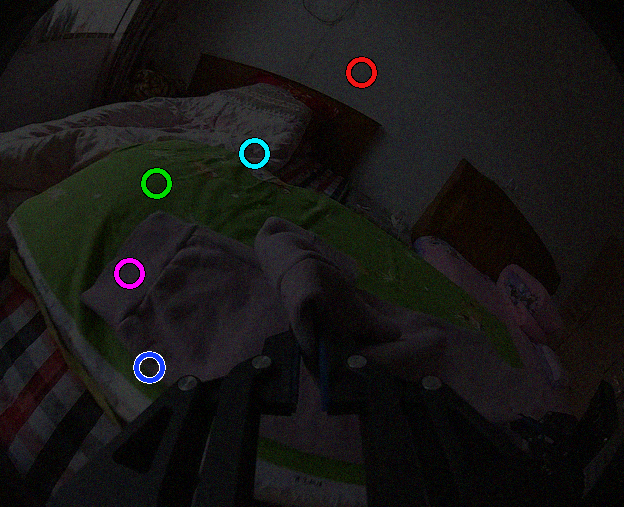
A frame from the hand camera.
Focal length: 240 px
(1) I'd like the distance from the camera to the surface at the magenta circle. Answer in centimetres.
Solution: That's 16.9 centimeters.
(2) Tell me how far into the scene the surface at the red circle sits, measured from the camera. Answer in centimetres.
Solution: That's 125.7 centimeters.
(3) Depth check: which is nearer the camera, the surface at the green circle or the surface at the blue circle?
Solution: The nearer one is the surface at the blue circle.
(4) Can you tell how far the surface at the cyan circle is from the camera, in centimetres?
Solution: Roughly 92.8 centimeters from the viewpoint.
